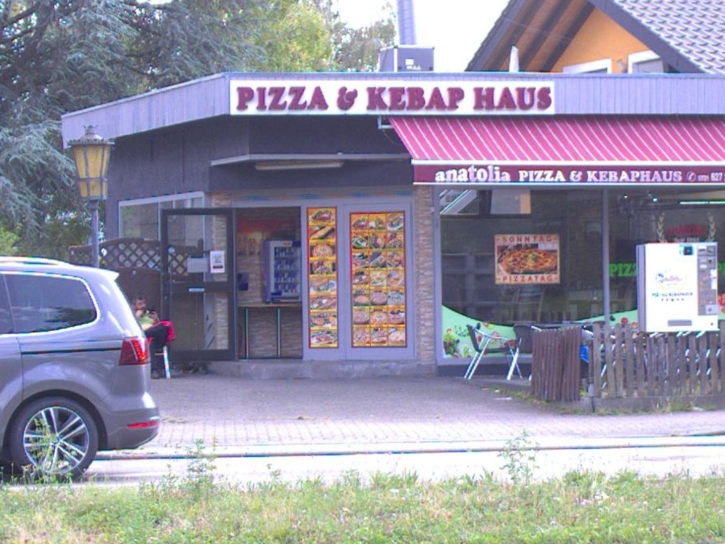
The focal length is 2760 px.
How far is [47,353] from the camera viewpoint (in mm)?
20682

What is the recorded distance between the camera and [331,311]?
3773cm

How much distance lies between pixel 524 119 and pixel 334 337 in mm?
4288

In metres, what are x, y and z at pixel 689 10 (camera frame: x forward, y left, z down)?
(46.14, -5.46, -4.32)

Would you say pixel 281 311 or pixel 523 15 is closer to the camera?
pixel 281 311

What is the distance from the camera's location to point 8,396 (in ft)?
67.7

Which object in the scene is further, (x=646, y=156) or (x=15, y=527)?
(x=646, y=156)

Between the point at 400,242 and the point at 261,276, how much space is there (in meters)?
2.21

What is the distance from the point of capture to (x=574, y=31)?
169 feet

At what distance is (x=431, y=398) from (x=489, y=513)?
17.7 metres

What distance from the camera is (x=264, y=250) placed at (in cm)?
3905

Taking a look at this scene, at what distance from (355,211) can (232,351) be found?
258 cm

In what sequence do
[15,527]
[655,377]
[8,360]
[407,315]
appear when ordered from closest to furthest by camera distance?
[15,527] < [8,360] < [655,377] < [407,315]

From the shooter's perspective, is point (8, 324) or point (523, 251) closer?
point (8, 324)

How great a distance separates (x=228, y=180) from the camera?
38.1 metres

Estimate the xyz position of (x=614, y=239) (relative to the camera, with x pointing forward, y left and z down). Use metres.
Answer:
(42.86, -3.90, -0.51)

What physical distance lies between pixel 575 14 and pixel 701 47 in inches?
280

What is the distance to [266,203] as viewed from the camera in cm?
3821

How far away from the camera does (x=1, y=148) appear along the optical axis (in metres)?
59.1

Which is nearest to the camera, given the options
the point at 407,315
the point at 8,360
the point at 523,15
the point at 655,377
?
the point at 8,360

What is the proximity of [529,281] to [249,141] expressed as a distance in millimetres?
4251

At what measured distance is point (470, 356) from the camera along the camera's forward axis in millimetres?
36781

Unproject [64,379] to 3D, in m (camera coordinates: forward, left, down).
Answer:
(20.75, 2.24, 0.80)
